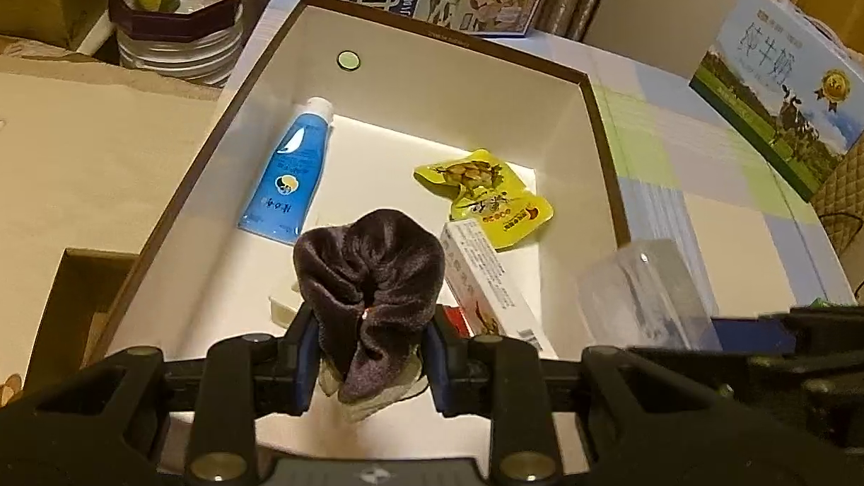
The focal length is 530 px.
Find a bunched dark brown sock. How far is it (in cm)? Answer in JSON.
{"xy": [366, 289], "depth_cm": 13.0}
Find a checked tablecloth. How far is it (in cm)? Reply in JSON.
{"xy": [720, 177], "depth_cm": 56.0}
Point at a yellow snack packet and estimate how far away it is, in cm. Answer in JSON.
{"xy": [482, 191], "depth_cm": 42.7}
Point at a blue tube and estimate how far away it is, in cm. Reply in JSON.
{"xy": [284, 181], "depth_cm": 40.1}
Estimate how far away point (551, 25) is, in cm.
150.2
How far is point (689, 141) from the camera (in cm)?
59.8
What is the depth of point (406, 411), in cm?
30.2
